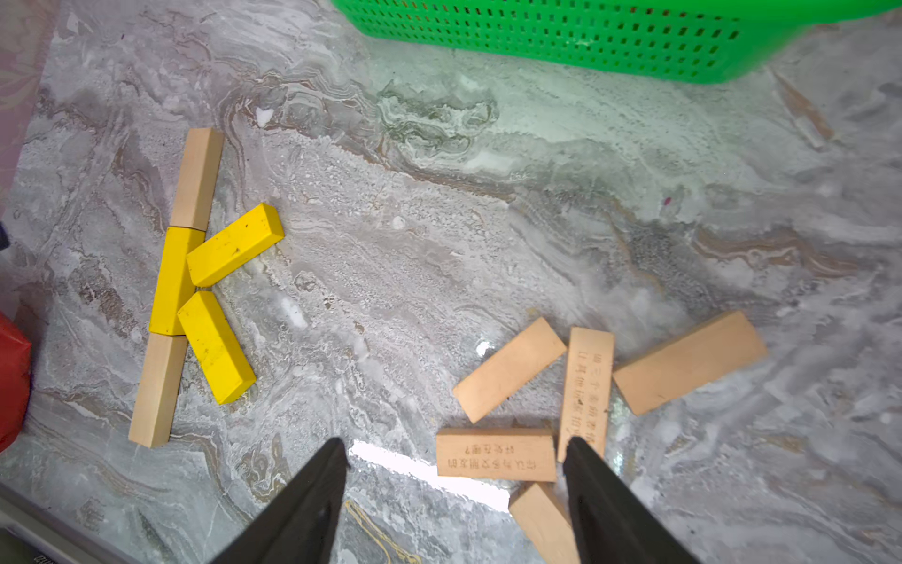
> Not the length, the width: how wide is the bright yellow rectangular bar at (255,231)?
approx. 3.3 cm
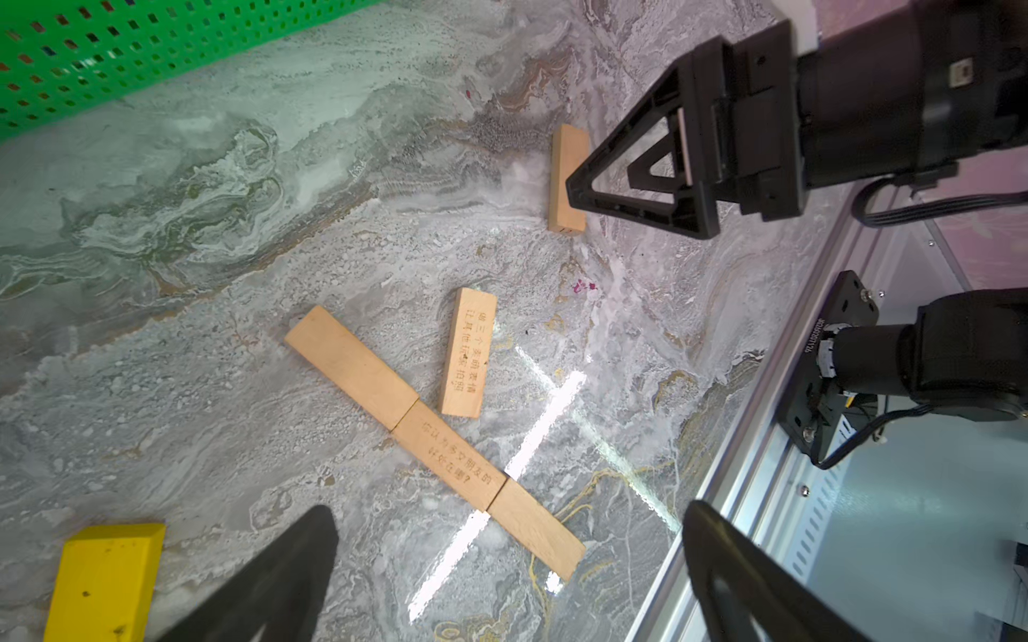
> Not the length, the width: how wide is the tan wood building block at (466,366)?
approx. 2.6 cm
